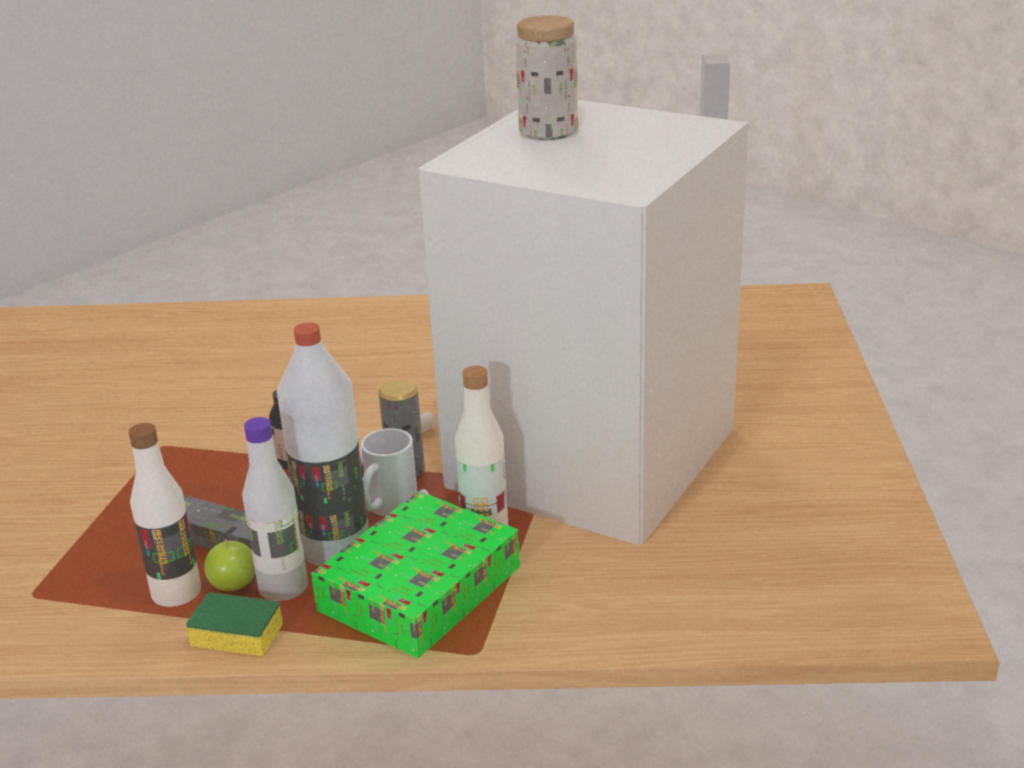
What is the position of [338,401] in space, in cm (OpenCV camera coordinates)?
(-20.2, 2.0, 152.2)

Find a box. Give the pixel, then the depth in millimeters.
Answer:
(416, 572), 1515 millimeters

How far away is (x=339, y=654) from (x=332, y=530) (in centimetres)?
17.3

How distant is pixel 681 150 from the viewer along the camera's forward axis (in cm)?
156.3

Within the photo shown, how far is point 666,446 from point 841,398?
1.363 feet

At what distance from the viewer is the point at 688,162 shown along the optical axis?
1.527m

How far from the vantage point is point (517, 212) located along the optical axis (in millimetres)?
1499

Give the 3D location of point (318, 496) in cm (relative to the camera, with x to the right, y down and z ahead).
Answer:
(-23.2, 13.5, 157.2)

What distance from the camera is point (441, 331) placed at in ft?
5.384

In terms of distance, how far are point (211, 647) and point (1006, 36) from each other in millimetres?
3230

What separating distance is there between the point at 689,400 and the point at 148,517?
0.680 m

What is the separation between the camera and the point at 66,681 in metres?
1.469

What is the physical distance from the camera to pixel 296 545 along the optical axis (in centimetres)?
155.1

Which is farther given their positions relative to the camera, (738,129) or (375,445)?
(375,445)

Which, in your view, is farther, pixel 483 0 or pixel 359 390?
pixel 483 0

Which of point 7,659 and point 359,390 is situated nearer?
point 7,659

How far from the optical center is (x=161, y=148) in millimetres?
4355

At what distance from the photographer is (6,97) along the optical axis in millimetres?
3904
